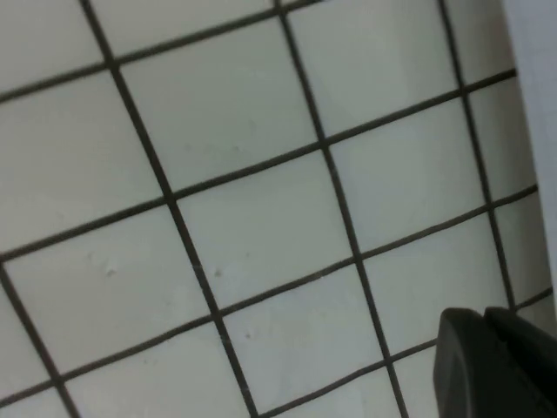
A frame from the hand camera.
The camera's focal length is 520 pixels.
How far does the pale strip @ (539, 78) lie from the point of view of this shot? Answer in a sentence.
The pale strip @ (539, 78) lies at roughly 192 millimeters from the camera.

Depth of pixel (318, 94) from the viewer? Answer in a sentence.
The distance between the lens and pixel (318, 94) is 174 millimeters.

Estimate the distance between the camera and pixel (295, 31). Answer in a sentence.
The camera is separated from pixel (295, 31) by 169 millimeters.

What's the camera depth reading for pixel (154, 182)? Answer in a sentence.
The scene depth at pixel (154, 182) is 167 millimeters.

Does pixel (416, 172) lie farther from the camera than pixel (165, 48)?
yes

